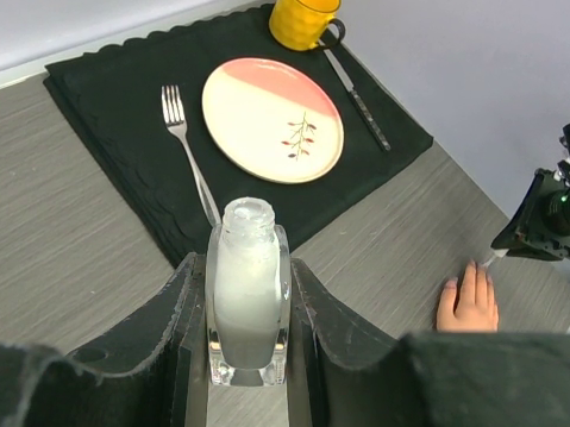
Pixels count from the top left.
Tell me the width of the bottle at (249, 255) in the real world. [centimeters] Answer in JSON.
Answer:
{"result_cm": 2.0}
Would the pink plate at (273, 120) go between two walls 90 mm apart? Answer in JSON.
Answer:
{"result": false}
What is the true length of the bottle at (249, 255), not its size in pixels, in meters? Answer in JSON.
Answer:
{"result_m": 0.048}
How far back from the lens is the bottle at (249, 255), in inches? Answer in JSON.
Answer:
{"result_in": 4.4}
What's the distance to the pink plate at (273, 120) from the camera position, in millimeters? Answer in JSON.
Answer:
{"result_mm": 642}
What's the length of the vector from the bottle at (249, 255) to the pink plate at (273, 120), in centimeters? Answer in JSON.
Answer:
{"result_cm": 54.7}
